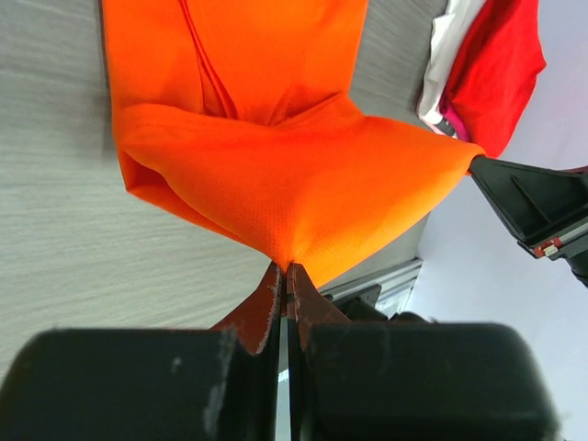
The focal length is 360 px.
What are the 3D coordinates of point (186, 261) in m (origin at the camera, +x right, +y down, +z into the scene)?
(-0.097, 0.035, 0.324)

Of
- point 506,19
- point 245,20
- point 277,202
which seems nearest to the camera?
point 277,202

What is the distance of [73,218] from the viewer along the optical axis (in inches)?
9.36

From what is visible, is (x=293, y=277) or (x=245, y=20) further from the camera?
(x=245, y=20)

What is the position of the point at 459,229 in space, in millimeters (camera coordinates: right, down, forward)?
(359, 15, 783)

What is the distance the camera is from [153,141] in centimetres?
21.7

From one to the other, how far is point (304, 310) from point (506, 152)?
75.8 centimetres

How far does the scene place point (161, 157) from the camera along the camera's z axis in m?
0.208

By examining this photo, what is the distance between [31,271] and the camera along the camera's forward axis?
0.231 meters

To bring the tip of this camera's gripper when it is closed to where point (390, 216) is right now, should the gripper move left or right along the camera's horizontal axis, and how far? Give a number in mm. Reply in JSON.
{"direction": "right", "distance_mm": 61}

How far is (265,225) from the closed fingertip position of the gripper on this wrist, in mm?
25

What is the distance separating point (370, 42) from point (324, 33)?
0.317ft

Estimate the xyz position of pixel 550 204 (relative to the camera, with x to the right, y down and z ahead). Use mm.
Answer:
(212, -15, 296)

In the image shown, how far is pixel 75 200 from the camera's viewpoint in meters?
0.235

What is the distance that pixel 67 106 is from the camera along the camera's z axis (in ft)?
0.690

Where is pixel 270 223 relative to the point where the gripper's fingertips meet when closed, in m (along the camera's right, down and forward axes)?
(-0.008, -0.018, 0.016)

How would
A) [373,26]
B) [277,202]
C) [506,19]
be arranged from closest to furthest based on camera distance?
[277,202] → [373,26] → [506,19]

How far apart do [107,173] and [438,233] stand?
0.731 metres

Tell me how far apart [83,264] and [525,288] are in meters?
0.764

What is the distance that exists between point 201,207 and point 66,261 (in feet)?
0.423

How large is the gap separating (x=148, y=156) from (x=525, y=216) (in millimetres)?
298

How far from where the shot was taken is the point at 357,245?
0.637 ft

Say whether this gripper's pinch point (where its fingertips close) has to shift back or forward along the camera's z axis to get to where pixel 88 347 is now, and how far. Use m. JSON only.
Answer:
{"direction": "back", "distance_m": 0.117}

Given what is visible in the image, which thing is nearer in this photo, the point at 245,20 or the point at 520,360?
the point at 520,360

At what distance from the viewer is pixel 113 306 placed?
0.939ft

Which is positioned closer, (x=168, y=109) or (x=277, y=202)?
(x=277, y=202)

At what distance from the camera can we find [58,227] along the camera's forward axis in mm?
233
